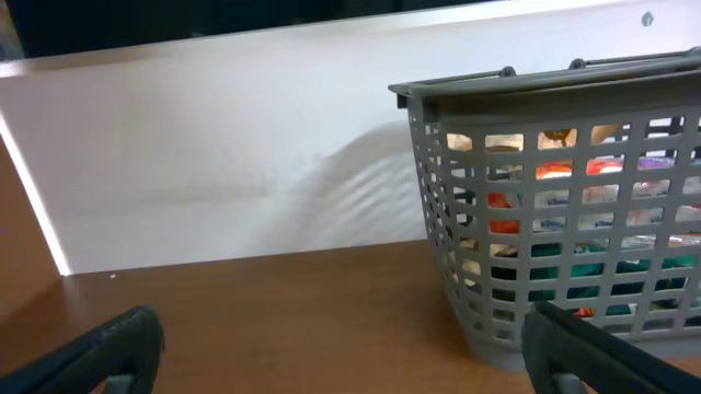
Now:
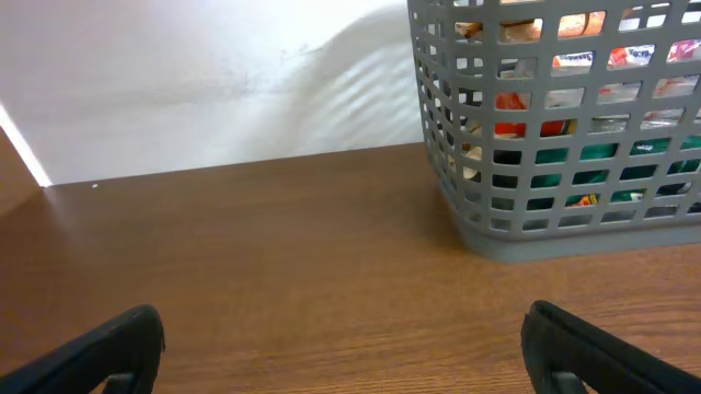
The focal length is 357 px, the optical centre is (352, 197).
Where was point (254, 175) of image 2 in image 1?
[266, 270]
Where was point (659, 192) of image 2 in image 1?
[652, 306]
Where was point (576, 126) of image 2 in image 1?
[563, 248]
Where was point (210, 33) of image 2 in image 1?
[236, 142]
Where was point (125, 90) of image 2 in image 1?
[154, 189]
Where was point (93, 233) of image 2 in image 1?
hidden
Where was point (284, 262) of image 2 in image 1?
[293, 365]
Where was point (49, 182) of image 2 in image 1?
[70, 271]
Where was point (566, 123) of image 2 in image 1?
[554, 245]
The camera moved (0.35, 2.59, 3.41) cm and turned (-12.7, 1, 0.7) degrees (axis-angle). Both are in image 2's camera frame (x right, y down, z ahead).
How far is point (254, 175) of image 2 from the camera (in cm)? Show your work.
In image 1: (266, 270)
Lens distortion: small
Corrected for the turn = (266, 270) rotated by (12.7, -1, -0.7) degrees = (262, 191)
Shift in y = 191 − 175 = 16 px
Pixels from centre = 191 − 197 = -6 px
Depth = (focal length × move down − pixels from centre × move ahead) / shift = (357 × 2.59 − (-6) × 3.41) / 16 = (924.63 − (-20.46)) / 16 = 945.09 / 16 = 59.1 cm
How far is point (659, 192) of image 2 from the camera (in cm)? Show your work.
In image 1: (652, 306)
Lens distortion: small
Corrected for the turn = (652, 306) rotated by (12.7, -1, -0.7) degrees = (631, 219)
Shift in x = 631 − 659 = -28 px
Pixels from centre = 631 − 352 = 279 px
Depth = (focal length × move right − pixels from centre × move ahead) / shift = (357 × 0.35 − 279 × 3.41) / (-28) = (124.95 − 951.39) / (-28) = -826.44 / (-28) = 29.5 cm
